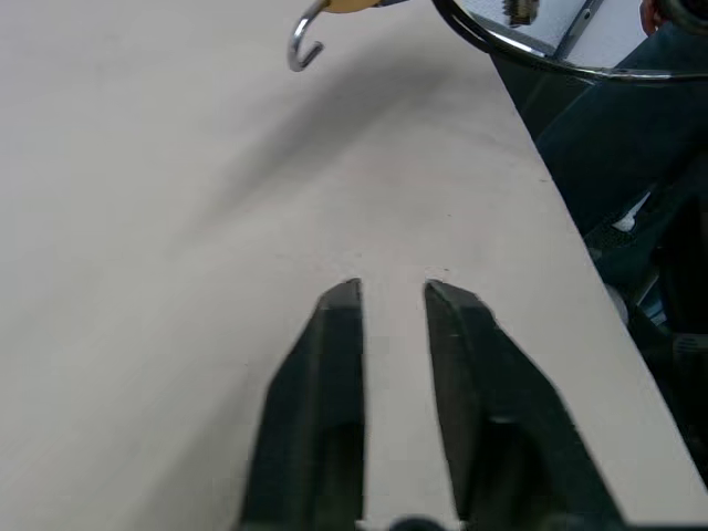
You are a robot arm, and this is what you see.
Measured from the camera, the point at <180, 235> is 18.6 cm away.
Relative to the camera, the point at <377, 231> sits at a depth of 21.8 cm.
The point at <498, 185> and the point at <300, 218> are 13.8 cm apart.
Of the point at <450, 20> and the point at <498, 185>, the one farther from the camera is the point at <498, 185>.
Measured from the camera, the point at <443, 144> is 28.8 cm away.
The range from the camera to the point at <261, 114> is 25.3 cm.
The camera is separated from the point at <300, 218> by 21.0 cm.
